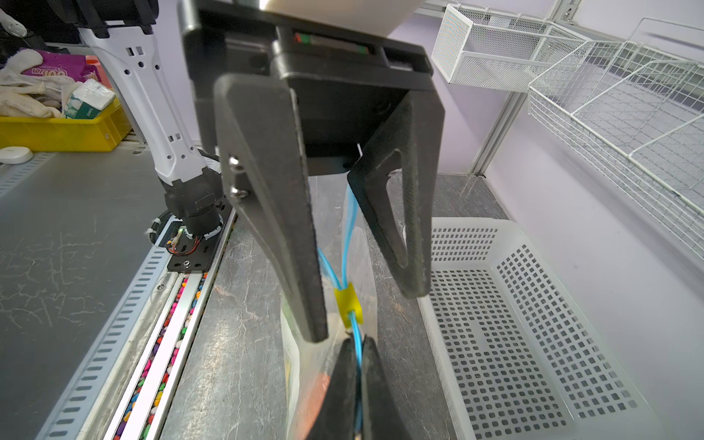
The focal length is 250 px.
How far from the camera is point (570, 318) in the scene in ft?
1.302

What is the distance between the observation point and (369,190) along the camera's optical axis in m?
0.140

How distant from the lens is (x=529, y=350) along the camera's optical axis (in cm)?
43.3

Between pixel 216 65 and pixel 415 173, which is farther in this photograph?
pixel 415 173

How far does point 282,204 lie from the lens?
0.077 metres

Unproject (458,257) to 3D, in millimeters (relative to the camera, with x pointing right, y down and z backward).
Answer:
(221, 93, -529)

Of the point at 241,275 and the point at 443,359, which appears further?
the point at 241,275

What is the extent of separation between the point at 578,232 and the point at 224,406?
71.8 centimetres

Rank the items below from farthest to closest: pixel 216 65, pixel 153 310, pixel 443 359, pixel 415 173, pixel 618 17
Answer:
pixel 618 17 → pixel 153 310 → pixel 443 359 → pixel 415 173 → pixel 216 65

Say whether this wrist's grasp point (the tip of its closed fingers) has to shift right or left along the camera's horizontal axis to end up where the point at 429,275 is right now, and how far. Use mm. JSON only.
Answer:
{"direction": "right", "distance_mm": 32}

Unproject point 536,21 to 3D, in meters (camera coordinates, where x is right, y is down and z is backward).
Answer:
(0.417, -0.409, -0.568)

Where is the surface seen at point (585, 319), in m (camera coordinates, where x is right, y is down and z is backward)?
(0.352, 0.156, -0.380)

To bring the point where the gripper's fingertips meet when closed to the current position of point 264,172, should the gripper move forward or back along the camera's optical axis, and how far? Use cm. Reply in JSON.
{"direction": "back", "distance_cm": 2.0}

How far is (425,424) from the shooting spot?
350 mm

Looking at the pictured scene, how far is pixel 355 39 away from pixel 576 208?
659 millimetres

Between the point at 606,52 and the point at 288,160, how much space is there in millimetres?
674

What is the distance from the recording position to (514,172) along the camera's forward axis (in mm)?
718

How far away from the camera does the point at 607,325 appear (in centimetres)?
47.1

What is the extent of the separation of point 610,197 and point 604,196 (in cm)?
1.1

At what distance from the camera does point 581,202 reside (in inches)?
20.99

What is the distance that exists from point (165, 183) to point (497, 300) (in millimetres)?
633

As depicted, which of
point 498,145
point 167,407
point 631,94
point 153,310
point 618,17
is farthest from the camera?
point 498,145

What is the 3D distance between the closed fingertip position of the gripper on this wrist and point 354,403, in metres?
0.030

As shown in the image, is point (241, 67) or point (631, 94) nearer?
point (241, 67)

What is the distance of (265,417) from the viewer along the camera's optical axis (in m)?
0.334

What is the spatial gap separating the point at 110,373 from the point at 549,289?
69.4 cm

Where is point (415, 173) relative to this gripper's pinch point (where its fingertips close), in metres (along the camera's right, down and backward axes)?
(0.026, -0.065, -0.008)
